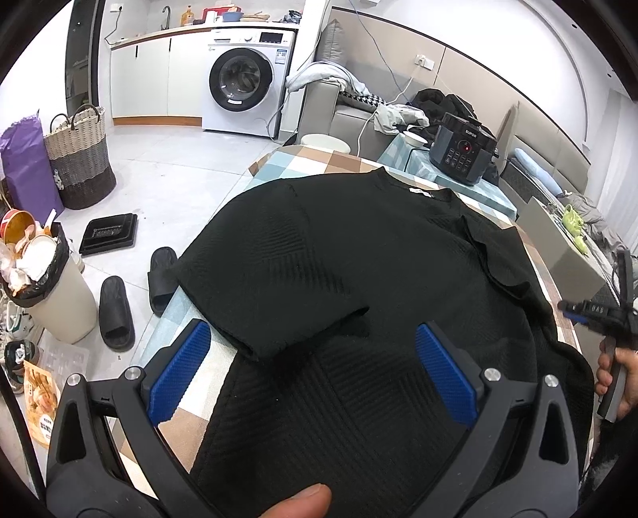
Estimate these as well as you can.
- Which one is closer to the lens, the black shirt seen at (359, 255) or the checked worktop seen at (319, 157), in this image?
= black shirt
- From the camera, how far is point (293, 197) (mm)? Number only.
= 357
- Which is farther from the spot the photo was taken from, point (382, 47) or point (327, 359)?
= point (382, 47)
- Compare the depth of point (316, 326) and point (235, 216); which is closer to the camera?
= point (316, 326)
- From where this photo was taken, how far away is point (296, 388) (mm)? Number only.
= 178
